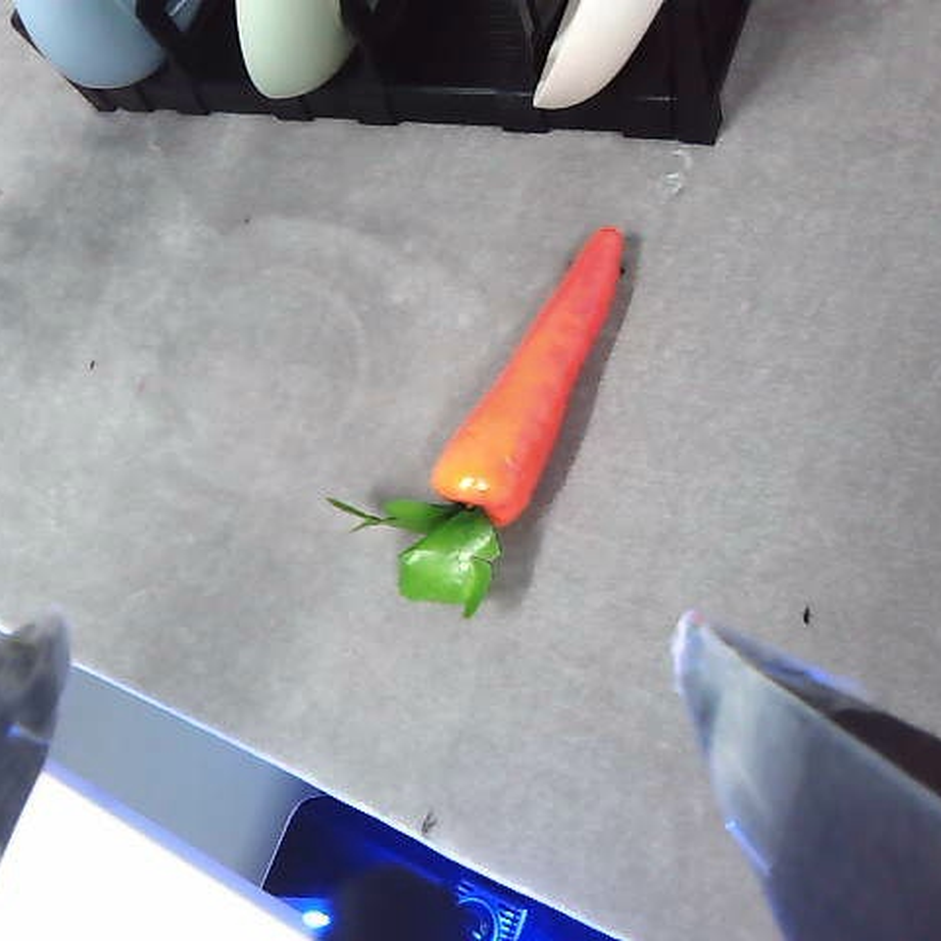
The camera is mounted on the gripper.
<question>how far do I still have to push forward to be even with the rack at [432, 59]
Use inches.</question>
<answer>15.6</answer>
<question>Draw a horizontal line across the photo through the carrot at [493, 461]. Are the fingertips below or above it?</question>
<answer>below</answer>
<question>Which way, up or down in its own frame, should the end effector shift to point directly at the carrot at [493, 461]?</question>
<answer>down</answer>
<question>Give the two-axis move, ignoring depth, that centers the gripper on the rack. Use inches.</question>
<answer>right: 1.1, up: 4.1</answer>
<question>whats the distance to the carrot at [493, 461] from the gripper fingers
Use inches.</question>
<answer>8.8</answer>
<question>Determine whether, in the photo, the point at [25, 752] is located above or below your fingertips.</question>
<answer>below</answer>
